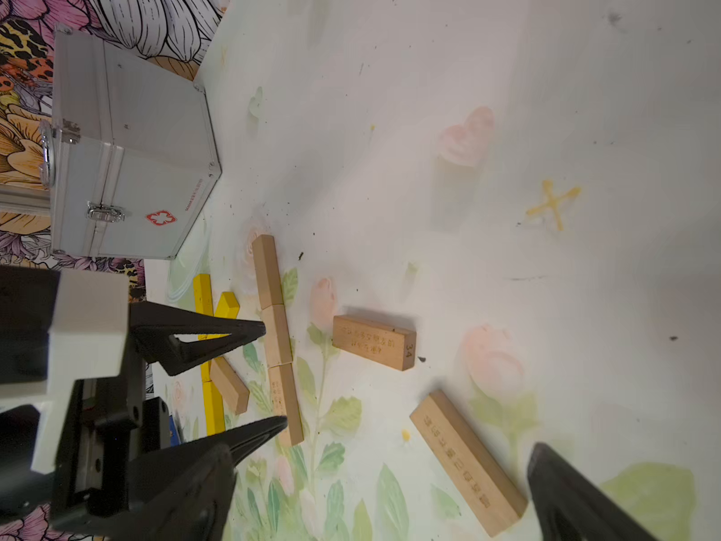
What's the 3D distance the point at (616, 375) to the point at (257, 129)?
406 millimeters.
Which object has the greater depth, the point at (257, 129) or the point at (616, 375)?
The point at (257, 129).
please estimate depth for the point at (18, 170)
655 millimeters.
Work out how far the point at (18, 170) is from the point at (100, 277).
803 millimeters.
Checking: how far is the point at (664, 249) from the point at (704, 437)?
76 millimeters.
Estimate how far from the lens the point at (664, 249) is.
126 millimeters.
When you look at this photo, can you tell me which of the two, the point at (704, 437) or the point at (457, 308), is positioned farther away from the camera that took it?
The point at (457, 308).
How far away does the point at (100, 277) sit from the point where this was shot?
127 millimeters.
